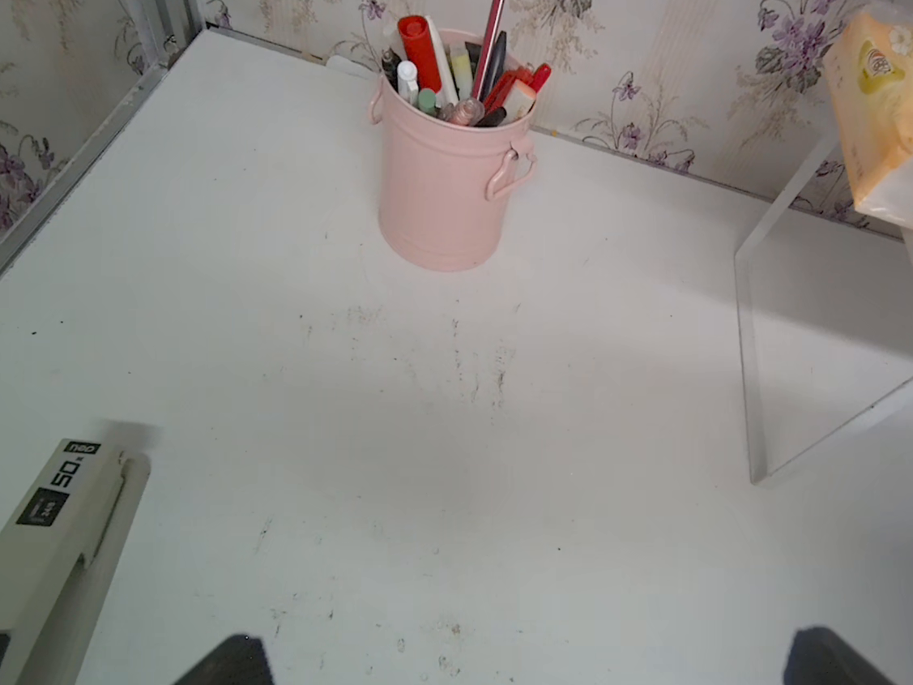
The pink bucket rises 10.6 centimetres from the table.
